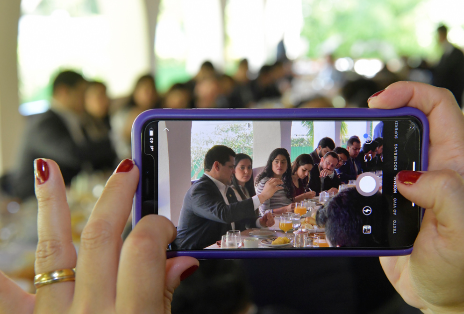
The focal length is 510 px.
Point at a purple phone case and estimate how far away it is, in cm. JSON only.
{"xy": [271, 115], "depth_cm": 26.0}
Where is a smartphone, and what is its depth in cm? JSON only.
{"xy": [257, 139], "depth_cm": 25.9}
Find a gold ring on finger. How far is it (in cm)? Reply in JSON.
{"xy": [54, 277], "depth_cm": 22.8}
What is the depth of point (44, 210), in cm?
23.4
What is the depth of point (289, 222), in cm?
26.0
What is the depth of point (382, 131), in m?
0.266
